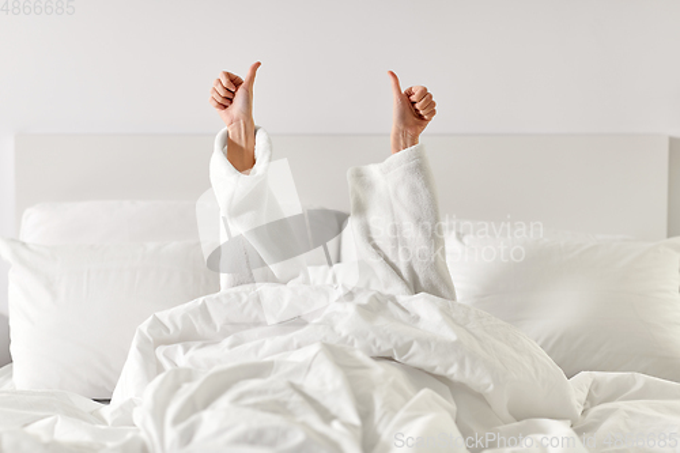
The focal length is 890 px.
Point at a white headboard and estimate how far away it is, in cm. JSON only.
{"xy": [320, 173], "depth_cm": 251.8}
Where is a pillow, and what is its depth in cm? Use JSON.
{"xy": [109, 222], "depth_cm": 225.4}
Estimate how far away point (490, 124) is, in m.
2.606
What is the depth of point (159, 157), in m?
2.484
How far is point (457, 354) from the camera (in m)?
1.583
